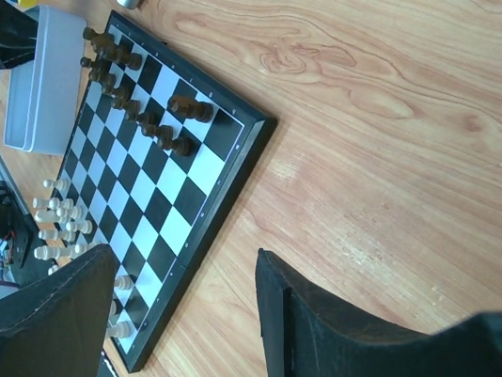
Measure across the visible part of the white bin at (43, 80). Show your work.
Real span ≈ 17.8 cm
Edge pixels: (35, 151), (55, 9)
Span in the image = sqrt((55 - 35)^2 + (151 - 9)^2) = 143 px
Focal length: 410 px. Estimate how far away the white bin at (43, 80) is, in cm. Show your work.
Depth = focal length * real span / span in the image = 410 * 17.8 / 143 = 51.0 cm
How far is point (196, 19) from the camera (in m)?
0.372
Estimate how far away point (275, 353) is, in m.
0.105
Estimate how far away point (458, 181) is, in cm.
20.9
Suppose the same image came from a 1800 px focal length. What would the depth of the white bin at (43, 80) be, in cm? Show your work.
Depth = focal length * real span / span in the image = 1800 * 17.8 / 143 = 224.1 cm
